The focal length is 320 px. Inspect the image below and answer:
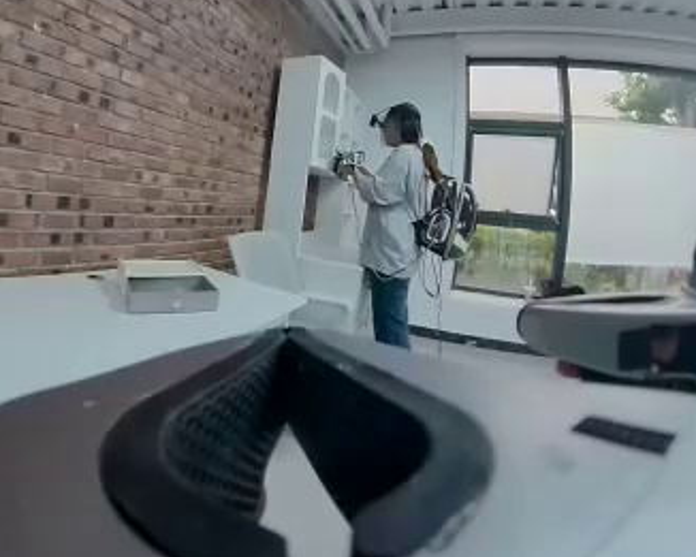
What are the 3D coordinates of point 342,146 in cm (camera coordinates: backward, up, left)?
(-210.5, 89.9, 1.5)

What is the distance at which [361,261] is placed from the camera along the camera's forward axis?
1.70 metres

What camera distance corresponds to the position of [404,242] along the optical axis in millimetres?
1621

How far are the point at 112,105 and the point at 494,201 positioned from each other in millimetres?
3019

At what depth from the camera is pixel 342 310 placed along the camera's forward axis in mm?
1694

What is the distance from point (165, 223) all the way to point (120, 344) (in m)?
0.76

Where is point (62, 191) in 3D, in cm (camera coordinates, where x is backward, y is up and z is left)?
(-73.0, 21.4, 87.0)

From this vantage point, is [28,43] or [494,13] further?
[494,13]

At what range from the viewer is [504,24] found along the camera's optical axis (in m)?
2.15

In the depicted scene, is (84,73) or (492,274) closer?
(84,73)

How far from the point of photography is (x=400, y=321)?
5.595 ft

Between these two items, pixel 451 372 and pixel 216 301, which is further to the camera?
pixel 216 301

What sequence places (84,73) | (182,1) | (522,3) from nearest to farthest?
(84,73)
(182,1)
(522,3)

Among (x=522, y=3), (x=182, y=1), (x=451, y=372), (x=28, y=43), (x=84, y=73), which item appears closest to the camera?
(x=451, y=372)

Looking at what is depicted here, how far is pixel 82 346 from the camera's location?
1.727 feet

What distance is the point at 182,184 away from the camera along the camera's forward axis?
120.8 cm

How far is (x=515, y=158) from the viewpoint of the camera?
2.78 metres

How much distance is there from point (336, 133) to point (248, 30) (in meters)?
0.85

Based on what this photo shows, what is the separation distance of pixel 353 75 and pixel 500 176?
5.441 feet

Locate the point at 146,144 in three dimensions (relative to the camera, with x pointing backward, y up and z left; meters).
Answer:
(-0.969, 0.469, 0.747)

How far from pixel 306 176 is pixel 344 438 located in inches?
66.76

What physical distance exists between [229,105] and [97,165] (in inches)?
30.74

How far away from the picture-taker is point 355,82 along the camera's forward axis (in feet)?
8.57
